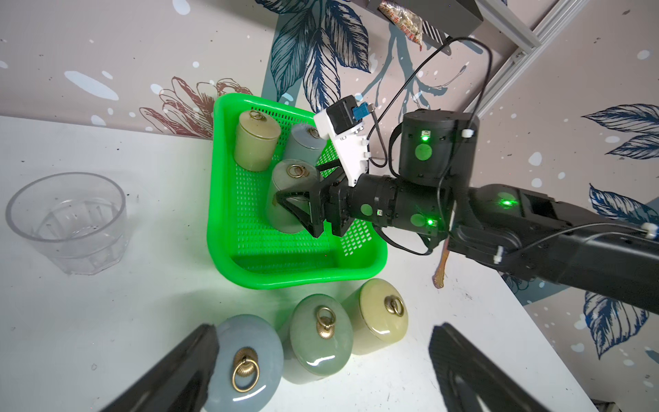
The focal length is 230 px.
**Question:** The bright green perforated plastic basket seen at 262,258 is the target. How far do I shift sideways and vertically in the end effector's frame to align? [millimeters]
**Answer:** 103 mm to the left, 158 mm down

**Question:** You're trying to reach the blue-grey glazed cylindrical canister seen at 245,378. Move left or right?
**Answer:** Left

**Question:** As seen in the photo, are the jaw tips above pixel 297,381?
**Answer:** Yes

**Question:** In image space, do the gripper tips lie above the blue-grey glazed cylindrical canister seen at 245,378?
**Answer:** Yes

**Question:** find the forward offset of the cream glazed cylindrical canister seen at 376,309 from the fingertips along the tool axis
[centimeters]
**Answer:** 14.8 cm

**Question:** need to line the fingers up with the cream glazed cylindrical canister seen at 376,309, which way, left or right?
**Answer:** Right

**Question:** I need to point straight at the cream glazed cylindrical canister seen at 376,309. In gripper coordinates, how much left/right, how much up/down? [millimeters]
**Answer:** 67 mm to the right, 167 mm down

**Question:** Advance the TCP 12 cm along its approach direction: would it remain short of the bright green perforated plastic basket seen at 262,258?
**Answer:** Yes

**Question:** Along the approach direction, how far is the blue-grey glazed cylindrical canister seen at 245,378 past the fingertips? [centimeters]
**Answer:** 5.3 cm

